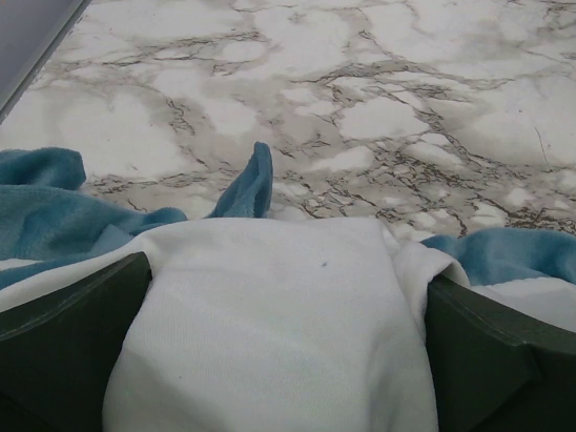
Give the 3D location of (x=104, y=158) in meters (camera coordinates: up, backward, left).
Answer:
(0.038, -0.269, 0.120)

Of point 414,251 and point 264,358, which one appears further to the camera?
point 414,251

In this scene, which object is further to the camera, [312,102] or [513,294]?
[312,102]

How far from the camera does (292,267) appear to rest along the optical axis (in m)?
0.110

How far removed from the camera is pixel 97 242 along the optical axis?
187mm

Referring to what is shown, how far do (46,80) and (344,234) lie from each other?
0.302 metres

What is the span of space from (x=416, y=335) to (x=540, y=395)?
1.70 inches

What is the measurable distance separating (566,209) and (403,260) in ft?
0.545

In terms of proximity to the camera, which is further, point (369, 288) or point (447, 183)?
point (447, 183)

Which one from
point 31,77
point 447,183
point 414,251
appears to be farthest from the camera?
point 31,77

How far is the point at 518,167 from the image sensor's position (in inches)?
9.85

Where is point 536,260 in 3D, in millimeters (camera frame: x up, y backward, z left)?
(-22, -205, -125)

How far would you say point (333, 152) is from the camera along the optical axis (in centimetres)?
26.3

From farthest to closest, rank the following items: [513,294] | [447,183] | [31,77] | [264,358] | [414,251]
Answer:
[31,77] > [447,183] > [513,294] > [414,251] > [264,358]

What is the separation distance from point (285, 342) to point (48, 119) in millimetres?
277

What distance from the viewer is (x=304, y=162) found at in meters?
0.260

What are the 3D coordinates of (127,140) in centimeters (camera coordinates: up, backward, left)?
(5.1, -27.6, 10.8)

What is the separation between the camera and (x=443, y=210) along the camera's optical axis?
236 mm

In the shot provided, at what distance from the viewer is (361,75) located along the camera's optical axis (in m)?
0.301

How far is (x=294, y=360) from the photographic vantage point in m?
0.091

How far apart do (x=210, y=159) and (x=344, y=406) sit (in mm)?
204

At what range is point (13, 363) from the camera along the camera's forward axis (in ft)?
0.250

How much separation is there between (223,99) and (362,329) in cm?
23.4
